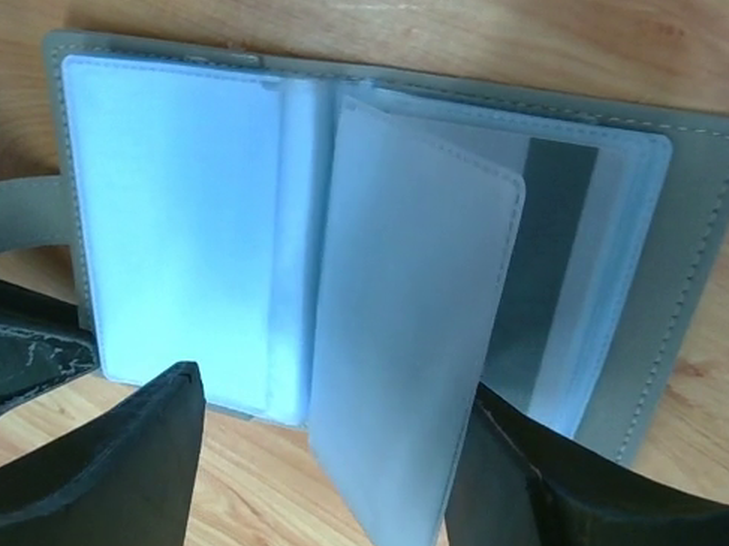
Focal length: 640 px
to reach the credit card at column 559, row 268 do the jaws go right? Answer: yes
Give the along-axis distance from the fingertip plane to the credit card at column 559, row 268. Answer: 11 mm
